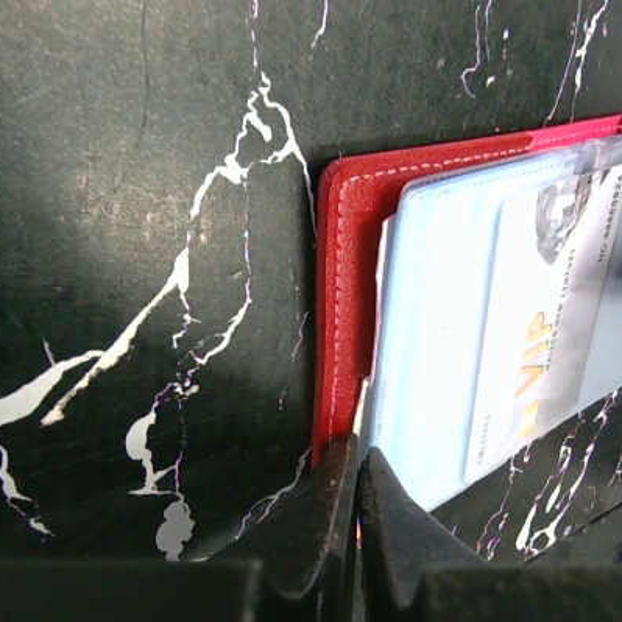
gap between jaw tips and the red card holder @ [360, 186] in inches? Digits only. 2.6
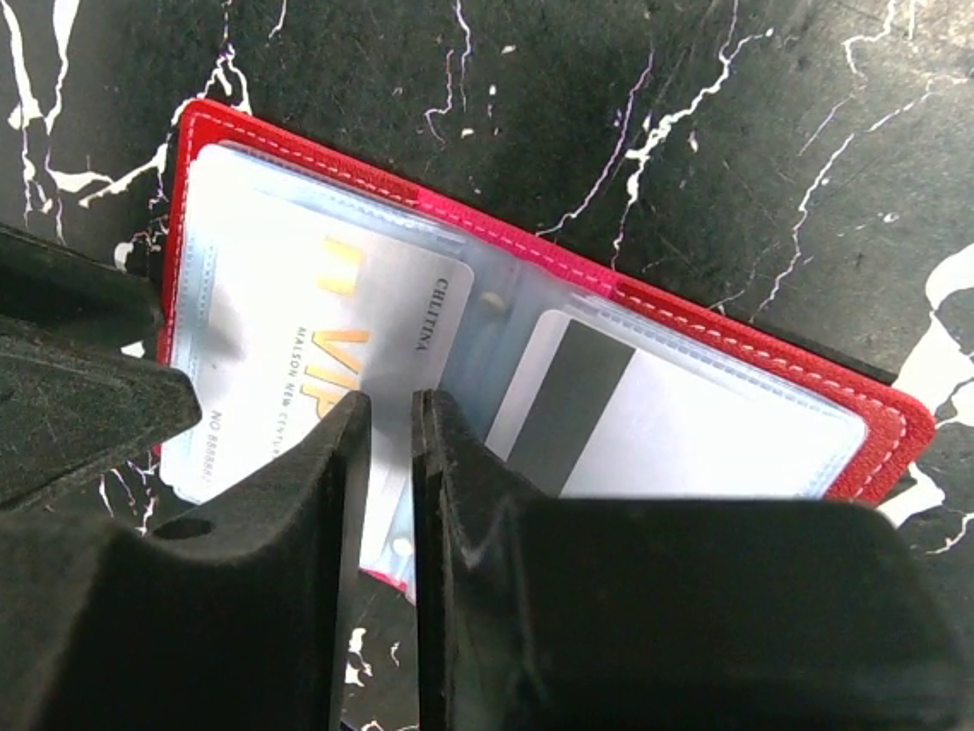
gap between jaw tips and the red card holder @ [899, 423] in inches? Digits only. 3.8
